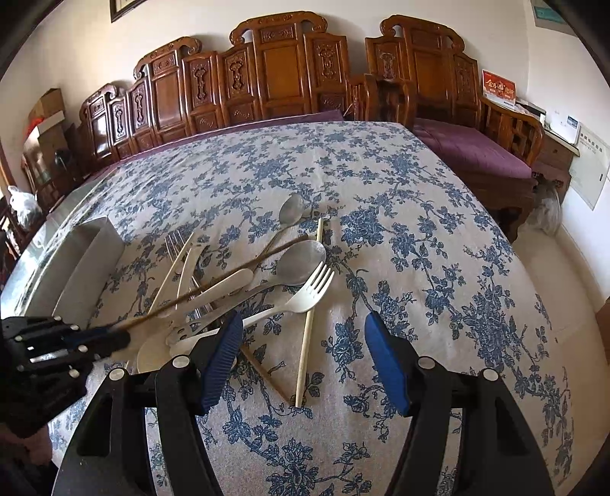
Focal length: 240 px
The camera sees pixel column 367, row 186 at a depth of 12 inches.
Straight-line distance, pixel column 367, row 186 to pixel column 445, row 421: 12 inches.
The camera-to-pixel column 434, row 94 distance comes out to 36 inches.
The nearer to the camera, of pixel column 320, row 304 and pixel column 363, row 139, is pixel column 320, row 304.
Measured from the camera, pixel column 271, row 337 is 7 inches away.
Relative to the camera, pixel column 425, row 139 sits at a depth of 26 inches.
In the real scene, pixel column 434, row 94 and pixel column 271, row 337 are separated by 55 inches, point to point.
